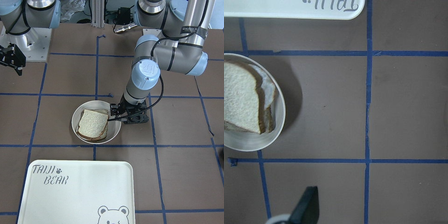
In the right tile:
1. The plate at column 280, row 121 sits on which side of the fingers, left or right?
Left.
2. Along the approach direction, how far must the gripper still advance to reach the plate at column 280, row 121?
0.298 meters.
